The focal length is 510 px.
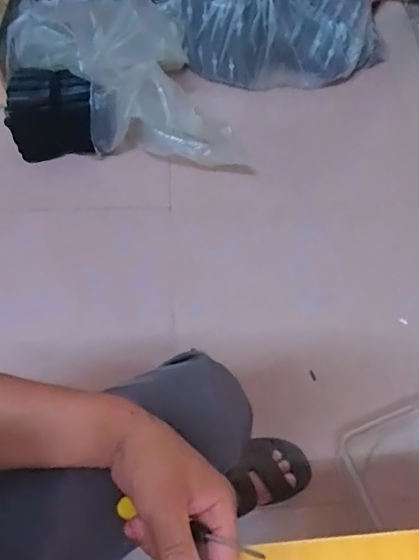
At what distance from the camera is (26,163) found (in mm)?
1181

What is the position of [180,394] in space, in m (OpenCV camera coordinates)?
(-0.027, 0.105, 0.479)

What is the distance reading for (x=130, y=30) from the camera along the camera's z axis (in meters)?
1.06

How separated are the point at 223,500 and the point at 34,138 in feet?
3.21

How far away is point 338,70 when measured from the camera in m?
1.25

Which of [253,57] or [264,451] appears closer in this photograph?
[264,451]

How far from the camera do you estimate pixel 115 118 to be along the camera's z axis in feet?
3.59

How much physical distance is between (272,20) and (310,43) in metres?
0.13

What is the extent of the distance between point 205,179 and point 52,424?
0.86 m

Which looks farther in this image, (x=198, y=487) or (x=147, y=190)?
(x=147, y=190)

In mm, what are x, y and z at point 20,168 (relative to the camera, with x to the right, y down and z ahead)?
(-461, -272, 1199)

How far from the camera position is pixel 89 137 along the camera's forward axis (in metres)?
1.12

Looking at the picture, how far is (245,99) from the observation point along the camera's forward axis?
1296 millimetres

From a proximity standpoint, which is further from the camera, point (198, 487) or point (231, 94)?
point (231, 94)

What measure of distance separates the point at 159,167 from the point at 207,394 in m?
0.78

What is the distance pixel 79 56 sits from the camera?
103.3 cm

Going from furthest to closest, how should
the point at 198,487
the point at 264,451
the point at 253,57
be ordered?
the point at 253,57 → the point at 264,451 → the point at 198,487

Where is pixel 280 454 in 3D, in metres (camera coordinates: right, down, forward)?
(0.120, 0.295, 0.895)

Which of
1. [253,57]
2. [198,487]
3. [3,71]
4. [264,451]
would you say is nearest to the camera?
[198,487]

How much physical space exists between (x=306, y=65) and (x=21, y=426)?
1131 mm

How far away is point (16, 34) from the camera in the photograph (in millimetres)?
1082

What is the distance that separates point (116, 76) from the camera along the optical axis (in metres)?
1.02

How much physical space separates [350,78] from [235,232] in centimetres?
53.8
